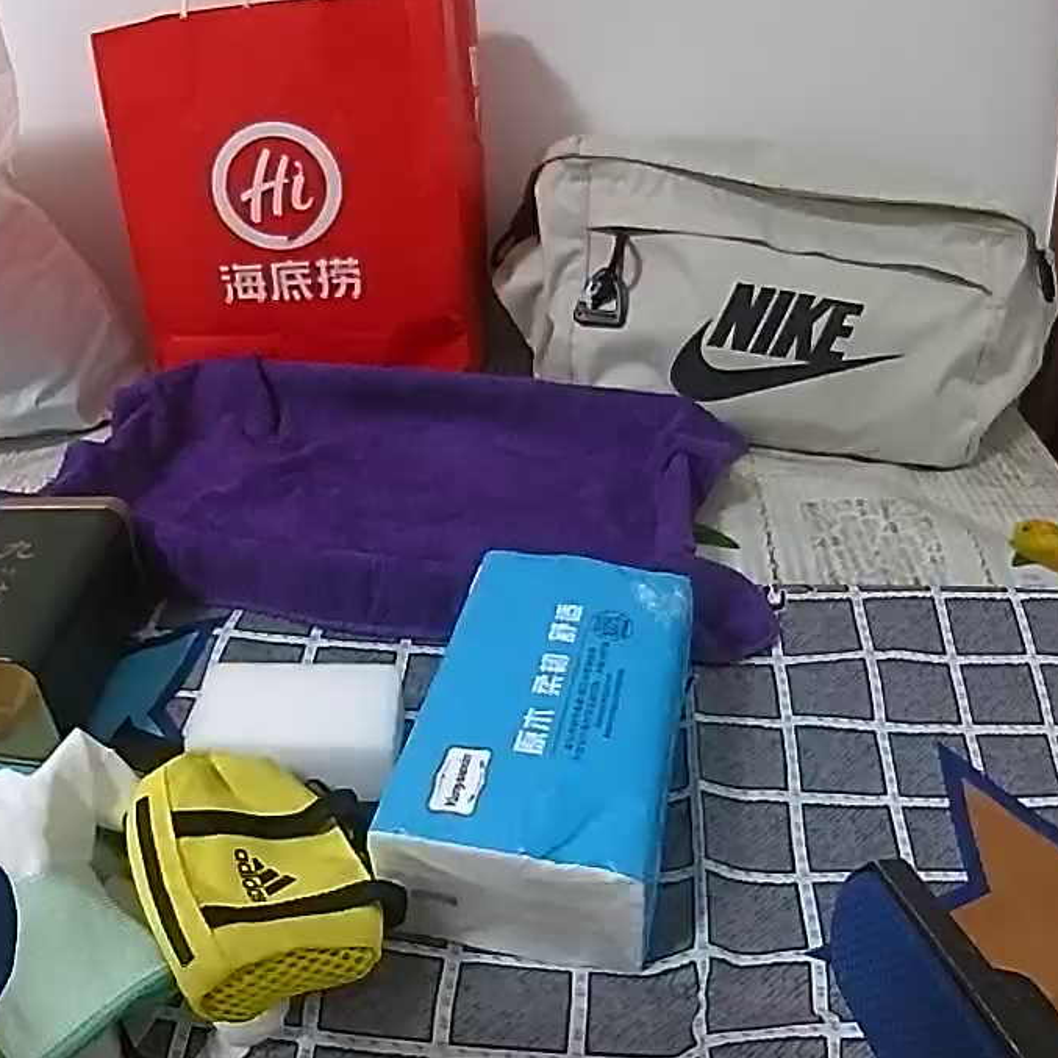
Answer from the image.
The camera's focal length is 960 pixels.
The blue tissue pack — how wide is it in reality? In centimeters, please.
About 8.7 centimetres
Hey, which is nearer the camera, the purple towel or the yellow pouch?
The yellow pouch
